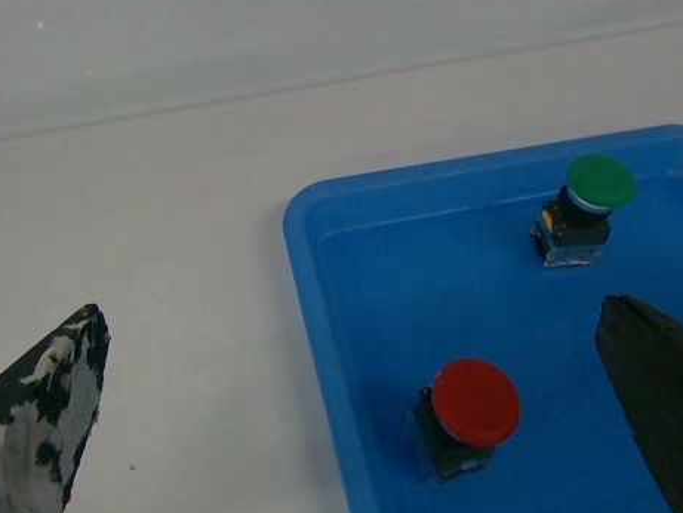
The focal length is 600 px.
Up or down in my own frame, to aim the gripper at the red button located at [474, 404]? down
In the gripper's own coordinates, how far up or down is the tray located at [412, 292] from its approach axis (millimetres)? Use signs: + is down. 182
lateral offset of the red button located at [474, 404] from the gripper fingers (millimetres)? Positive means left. -65
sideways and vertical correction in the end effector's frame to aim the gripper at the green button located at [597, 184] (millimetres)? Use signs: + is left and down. (-161, 104)
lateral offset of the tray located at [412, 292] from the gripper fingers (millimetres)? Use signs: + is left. -60
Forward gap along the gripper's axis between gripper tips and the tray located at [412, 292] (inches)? 8.7
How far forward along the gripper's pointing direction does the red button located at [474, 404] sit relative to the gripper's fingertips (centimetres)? 10.3
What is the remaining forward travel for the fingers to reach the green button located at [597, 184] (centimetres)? 22.3
